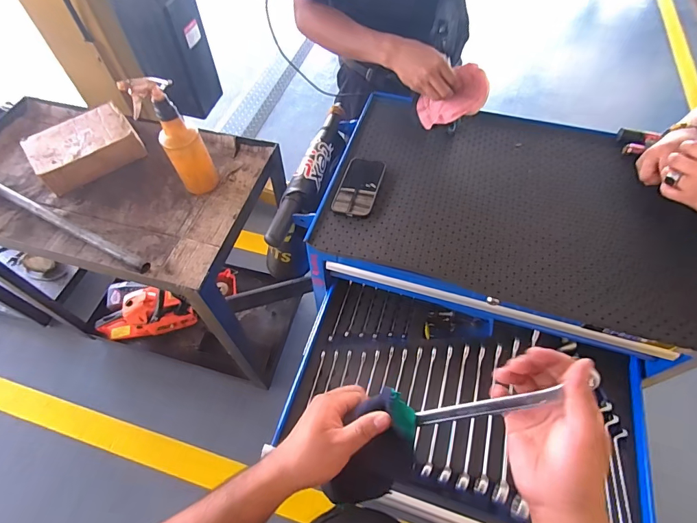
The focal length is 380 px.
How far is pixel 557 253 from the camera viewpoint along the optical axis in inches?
26.36

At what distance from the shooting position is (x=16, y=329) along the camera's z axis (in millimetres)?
1625

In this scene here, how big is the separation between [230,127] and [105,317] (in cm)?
134.1

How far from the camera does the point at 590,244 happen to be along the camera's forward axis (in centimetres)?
67.9

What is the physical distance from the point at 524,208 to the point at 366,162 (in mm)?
313

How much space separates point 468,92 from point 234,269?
1.179 metres

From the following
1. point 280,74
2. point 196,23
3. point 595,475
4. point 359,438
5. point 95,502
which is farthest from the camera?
point 280,74

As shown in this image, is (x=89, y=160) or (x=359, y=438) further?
(x=89, y=160)

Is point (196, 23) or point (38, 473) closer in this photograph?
point (196, 23)

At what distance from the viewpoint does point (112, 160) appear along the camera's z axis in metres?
0.976

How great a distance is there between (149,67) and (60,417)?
1361 mm

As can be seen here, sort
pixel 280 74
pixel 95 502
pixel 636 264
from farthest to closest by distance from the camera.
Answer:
pixel 280 74
pixel 95 502
pixel 636 264

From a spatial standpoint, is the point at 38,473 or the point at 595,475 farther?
the point at 38,473

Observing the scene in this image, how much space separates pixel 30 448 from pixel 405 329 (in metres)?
1.568

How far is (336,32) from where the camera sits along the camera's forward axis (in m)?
0.835

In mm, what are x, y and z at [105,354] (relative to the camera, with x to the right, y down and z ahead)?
(-1006, 383, 1559)

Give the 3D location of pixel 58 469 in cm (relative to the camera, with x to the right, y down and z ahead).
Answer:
(-107.9, 77.4, 140.1)

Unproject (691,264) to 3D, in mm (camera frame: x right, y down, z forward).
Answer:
(575, 5, 654)

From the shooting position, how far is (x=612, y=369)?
73.7 cm

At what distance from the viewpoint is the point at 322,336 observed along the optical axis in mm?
753

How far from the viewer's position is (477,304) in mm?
668

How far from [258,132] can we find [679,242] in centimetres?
212.7

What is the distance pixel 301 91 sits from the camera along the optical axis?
2.545 m
